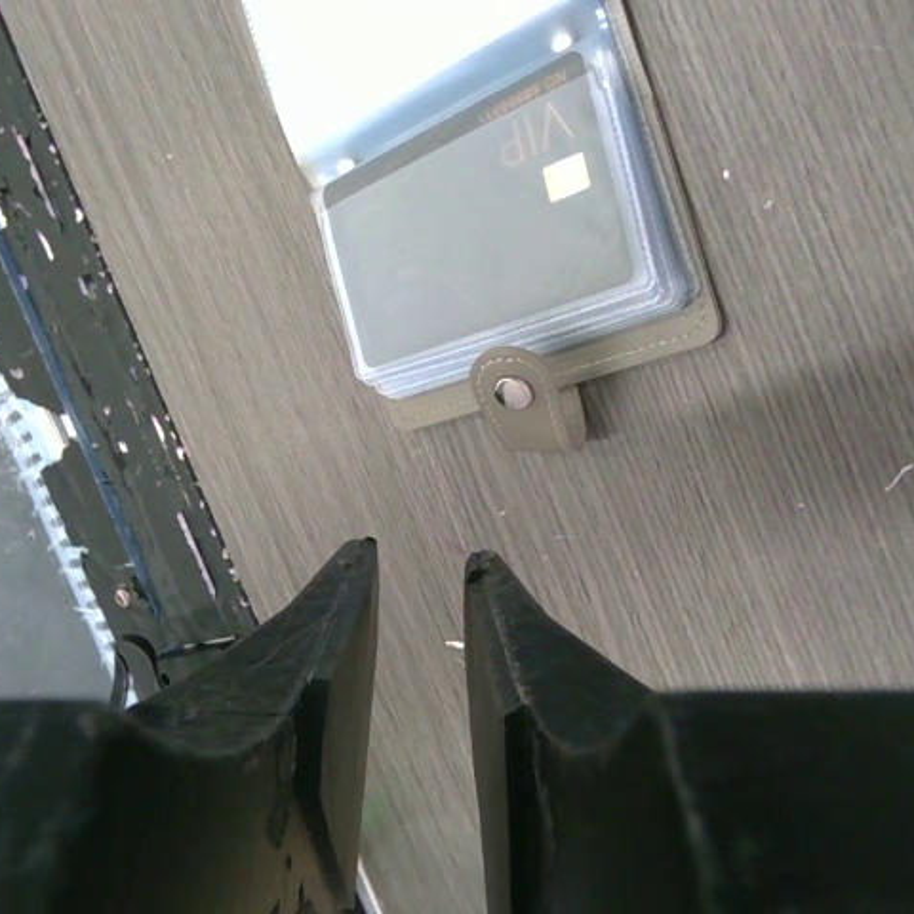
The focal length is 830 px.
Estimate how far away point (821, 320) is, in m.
0.18
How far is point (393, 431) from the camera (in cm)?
26.2
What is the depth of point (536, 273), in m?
0.20
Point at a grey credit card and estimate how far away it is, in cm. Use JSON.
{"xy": [475, 219], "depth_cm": 20.6}
